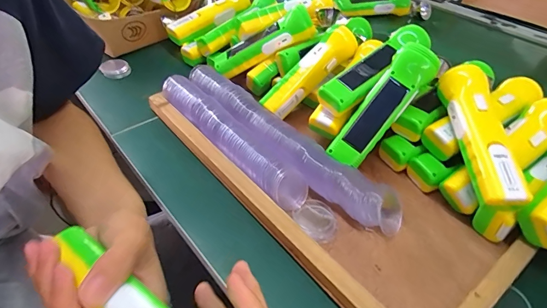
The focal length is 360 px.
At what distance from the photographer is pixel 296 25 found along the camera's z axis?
0.520 metres

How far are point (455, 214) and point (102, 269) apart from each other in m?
0.359

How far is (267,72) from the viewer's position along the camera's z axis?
1.774 feet

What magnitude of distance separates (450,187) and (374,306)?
0.535 feet

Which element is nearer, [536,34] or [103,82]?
[103,82]

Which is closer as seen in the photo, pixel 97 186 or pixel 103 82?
pixel 97 186

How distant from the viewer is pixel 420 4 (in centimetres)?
85.3

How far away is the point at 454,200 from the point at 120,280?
0.342m

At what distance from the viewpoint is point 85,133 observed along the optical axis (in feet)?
1.404

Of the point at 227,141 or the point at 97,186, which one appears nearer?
the point at 97,186

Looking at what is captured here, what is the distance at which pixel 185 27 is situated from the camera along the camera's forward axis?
0.619 metres

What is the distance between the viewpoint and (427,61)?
0.407 meters

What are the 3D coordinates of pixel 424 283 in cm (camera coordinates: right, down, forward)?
(14.3, 12.2, 33.7)

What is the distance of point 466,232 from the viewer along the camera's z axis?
38.4 centimetres

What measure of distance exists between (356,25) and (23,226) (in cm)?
53.7

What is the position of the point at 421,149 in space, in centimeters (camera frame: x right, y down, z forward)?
(18.1, -0.6, 43.4)

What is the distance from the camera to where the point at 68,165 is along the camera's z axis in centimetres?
38.4

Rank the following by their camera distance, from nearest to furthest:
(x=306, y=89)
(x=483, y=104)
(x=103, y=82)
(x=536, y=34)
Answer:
(x=483, y=104), (x=306, y=89), (x=103, y=82), (x=536, y=34)

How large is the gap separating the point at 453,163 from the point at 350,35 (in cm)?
22.6

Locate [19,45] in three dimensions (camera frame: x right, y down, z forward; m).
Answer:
(-0.209, -0.090, 0.294)

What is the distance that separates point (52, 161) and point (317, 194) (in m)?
0.296

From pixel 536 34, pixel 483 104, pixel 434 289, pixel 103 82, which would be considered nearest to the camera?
pixel 434 289

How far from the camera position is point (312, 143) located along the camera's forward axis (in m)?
0.430
